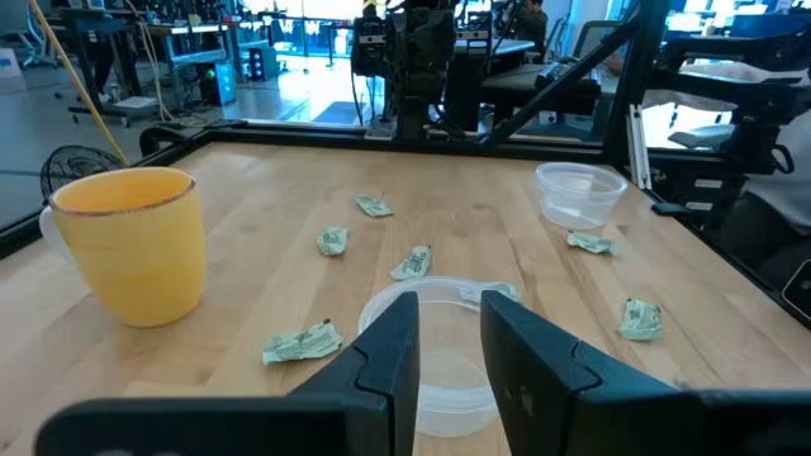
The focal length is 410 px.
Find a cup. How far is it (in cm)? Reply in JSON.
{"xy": [119, 219], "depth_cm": 25.4}
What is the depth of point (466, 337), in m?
0.315
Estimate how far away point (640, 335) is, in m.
0.323
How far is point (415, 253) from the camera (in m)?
0.419
